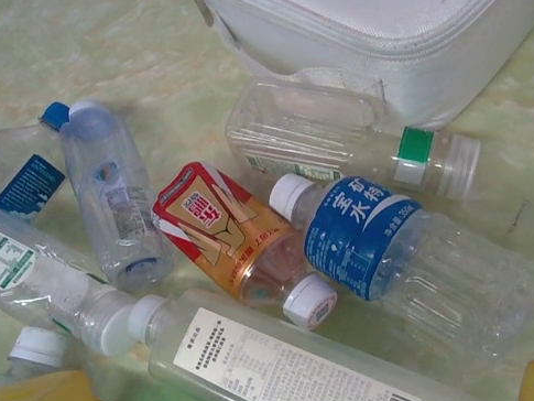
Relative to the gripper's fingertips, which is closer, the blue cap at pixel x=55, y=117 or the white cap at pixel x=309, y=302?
white cap
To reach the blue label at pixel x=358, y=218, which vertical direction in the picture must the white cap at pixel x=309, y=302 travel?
up
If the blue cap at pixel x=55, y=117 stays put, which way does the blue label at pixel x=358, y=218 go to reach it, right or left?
left
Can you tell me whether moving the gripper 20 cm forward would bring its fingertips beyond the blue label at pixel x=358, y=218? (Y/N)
Y
